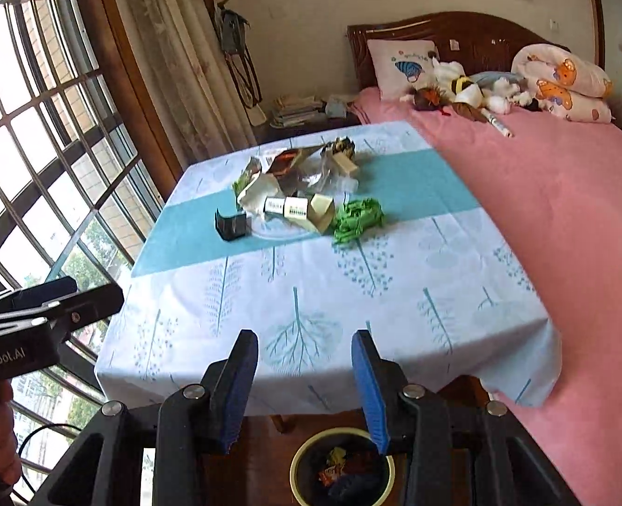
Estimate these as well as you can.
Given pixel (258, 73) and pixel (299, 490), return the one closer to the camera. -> Pixel (299, 490).
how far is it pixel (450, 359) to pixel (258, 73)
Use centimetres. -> 168.5 cm.
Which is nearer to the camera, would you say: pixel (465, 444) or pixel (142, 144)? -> Pixel (465, 444).
